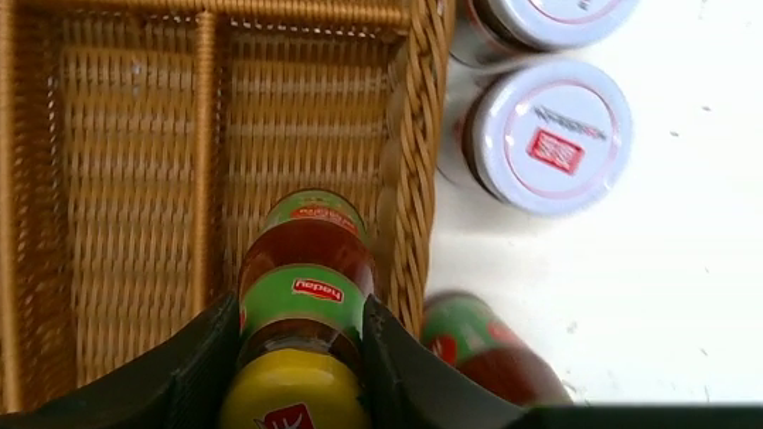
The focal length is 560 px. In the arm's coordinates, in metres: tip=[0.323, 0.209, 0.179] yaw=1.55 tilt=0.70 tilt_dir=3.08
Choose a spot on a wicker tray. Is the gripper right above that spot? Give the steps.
Wicker tray: pixel (108, 75)
Spot straight below the gripper: (301, 307)
Error right in the image ≈ -0.101 m
Error up in the image ≈ 0.076 m
Image right, in the arm's axes = (cos(yaw), sin(yaw)) = (cos(1.55), sin(1.55)) = (0.021, 1.000)
Image up, in the arm's axes = (-sin(yaw), cos(yaw)) = (-1.000, 0.021)
Move = error right × image right + error up × image up = -0.101 × (0.021, 1.000) + 0.076 × (-1.000, 0.021) = (-0.078, -0.099) m
New position = tip + move = (0.323, 0.209) + (-0.078, -0.099) = (0.245, 0.110) m
Distance to move = √((-0.078)² + (-0.099)²) = 0.126 m
Lined up (within 0.02 m)? 0.126 ≥ 0.02, so no
